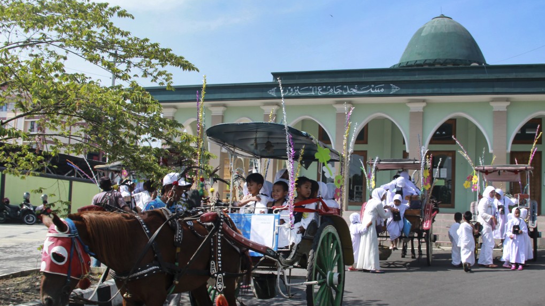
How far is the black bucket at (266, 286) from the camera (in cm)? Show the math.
Endpoints: (264, 274), (264, 299)
Physical span ≈ 28.7 cm
Span in the image = 299 - 274 = 25 px
Focal length ≈ 500 px
Depth = focal length · physical span / span in the image = 500 · 28.7 / 25 = 574.0 cm
